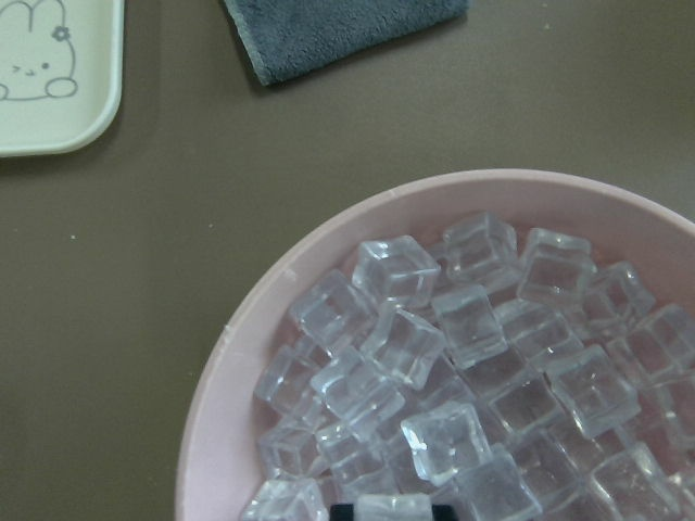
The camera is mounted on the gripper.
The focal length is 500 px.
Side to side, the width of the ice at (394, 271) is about 0.031m.
